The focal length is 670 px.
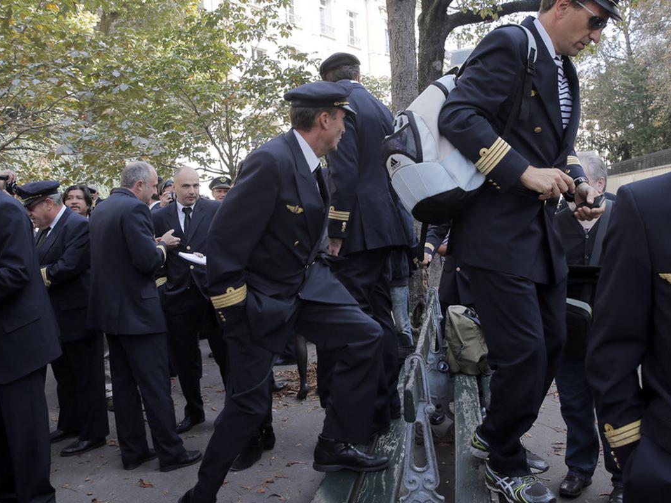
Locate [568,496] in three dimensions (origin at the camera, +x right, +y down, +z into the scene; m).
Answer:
(1.48, 1.56, 4.21)

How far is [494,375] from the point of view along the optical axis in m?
3.34

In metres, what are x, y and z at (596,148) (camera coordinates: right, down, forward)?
(16.09, -6.33, 40.71)

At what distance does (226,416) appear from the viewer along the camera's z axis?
3.83 metres

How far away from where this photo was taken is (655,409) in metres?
1.89

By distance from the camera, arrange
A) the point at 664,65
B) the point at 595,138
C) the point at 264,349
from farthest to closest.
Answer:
1. the point at 595,138
2. the point at 664,65
3. the point at 264,349

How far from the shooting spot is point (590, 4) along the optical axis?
310cm

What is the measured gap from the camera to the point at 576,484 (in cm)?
422

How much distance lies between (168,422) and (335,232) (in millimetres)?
2050

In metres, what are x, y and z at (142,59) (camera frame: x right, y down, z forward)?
(-3.93, -3.93, 13.94)

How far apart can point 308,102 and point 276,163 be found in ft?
1.60

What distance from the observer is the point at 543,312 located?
344 cm

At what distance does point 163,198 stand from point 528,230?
745 centimetres

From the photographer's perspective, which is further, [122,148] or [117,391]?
[122,148]

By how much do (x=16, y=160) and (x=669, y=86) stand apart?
2959cm

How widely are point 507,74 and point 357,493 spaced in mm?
2525

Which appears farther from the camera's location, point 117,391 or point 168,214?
point 168,214

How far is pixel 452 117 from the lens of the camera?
3.19 meters

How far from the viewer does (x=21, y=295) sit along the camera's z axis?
4540 mm

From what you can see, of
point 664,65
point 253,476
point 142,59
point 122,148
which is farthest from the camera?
point 664,65

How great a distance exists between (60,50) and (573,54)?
979 centimetres

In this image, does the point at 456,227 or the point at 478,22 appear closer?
the point at 456,227

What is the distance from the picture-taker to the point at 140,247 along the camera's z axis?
5.40 meters
